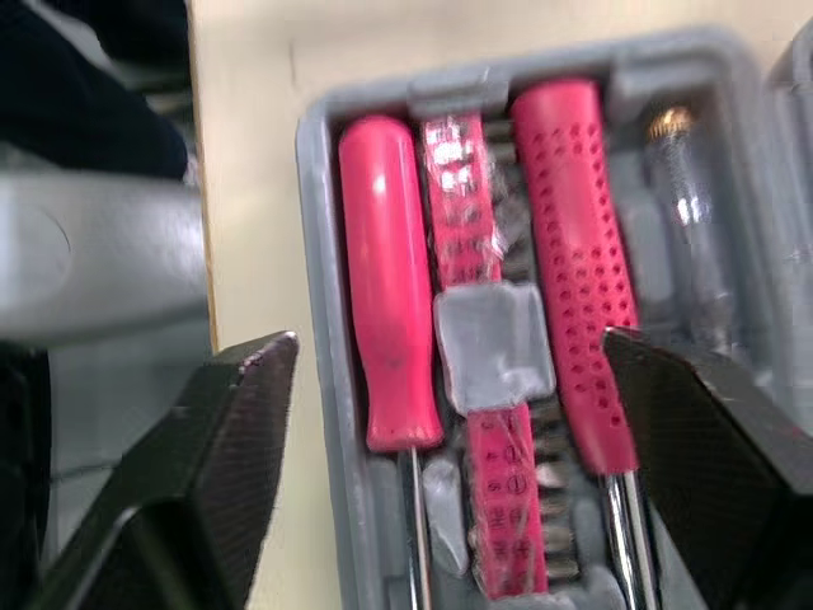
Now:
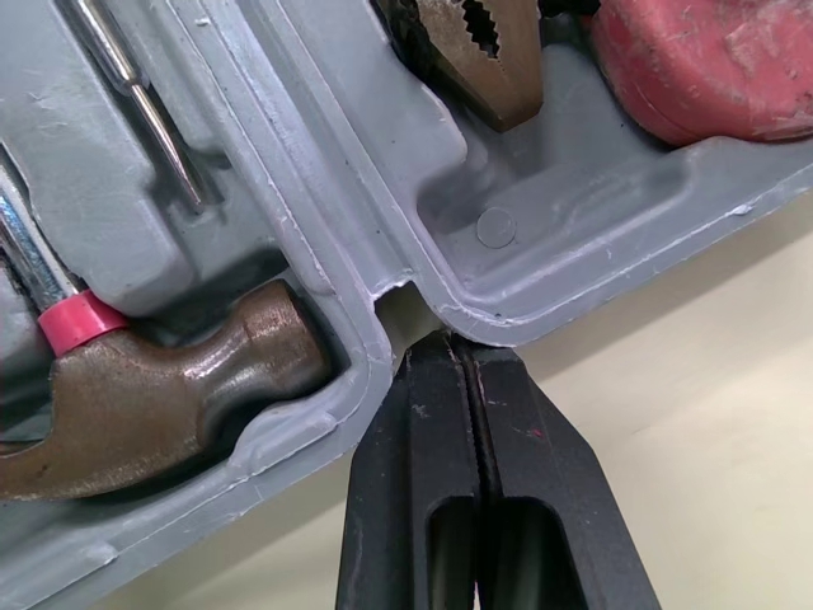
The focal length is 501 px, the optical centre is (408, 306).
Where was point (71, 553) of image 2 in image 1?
out of view
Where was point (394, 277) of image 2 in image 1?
out of view
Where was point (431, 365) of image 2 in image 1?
on the gripper
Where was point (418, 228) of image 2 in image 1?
out of view
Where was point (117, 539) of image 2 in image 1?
out of view
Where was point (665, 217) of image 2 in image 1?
out of view
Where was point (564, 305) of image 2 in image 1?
out of view
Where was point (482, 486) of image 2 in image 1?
on the gripper
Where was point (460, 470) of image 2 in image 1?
on the gripper
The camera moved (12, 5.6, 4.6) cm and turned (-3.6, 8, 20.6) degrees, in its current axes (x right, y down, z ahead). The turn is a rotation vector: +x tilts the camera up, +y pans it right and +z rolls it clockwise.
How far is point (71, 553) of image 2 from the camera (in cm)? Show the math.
Match in image 1: out of view, so can't triangulate
Depth: about 8.6 cm
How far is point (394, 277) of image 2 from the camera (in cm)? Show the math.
Match in image 1: out of view, so can't triangulate
Depth: about 8.2 cm
